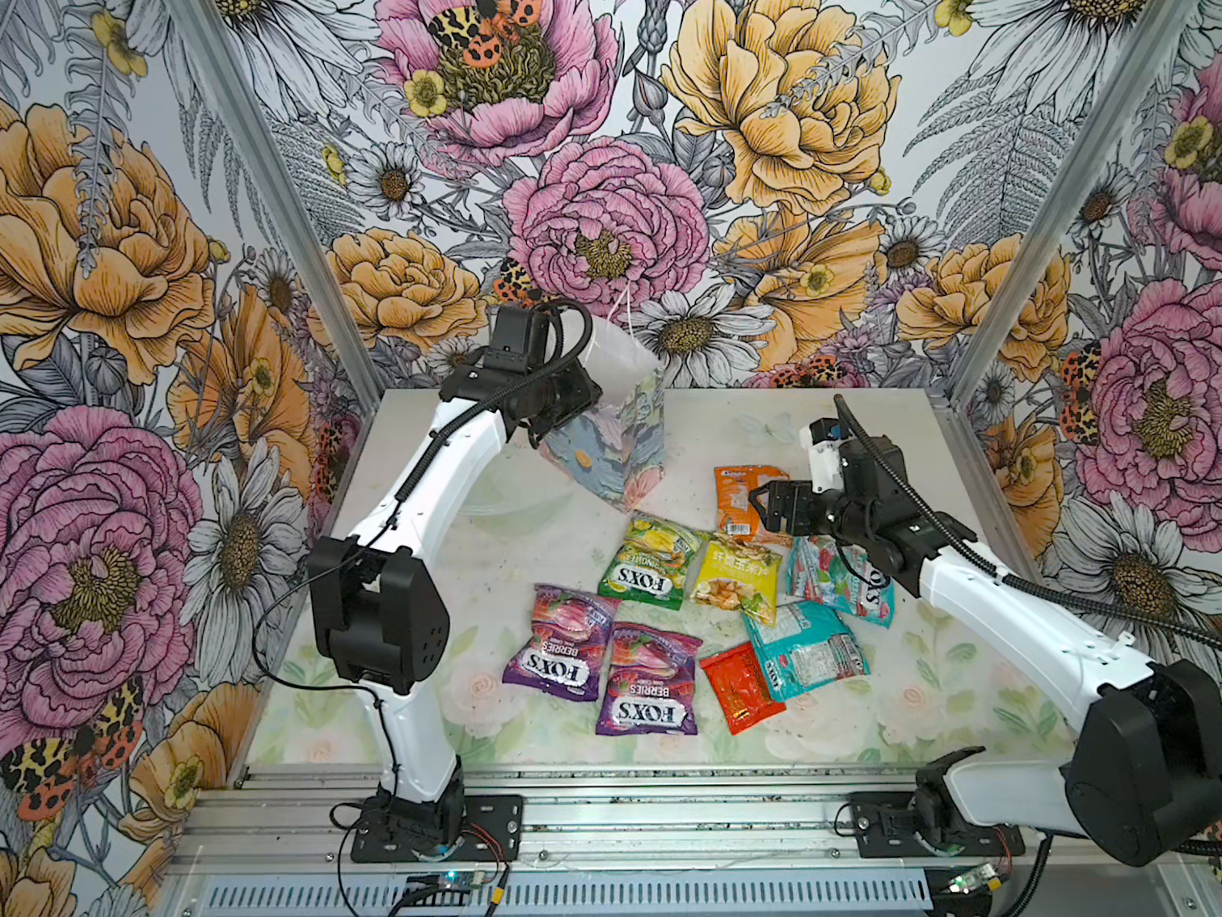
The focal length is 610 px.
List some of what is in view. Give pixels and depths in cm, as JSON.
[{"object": "yellow snack packet", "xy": [736, 575], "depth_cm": 94.3}, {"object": "teal pink candy packet", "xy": [819, 568], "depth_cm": 94.4}, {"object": "green Fox's candy bag", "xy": [651, 567], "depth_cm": 95.6}, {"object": "black corrugated cable conduit", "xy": [868, 443], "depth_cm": 58.1}, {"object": "orange snack packet", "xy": [737, 518], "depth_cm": 101.3}]
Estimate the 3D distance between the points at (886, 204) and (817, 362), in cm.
33.7
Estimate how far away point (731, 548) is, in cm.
96.4
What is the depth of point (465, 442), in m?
0.58
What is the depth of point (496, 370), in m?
0.68
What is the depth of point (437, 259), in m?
1.05
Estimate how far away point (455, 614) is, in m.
0.94
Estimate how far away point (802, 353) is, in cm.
121.3
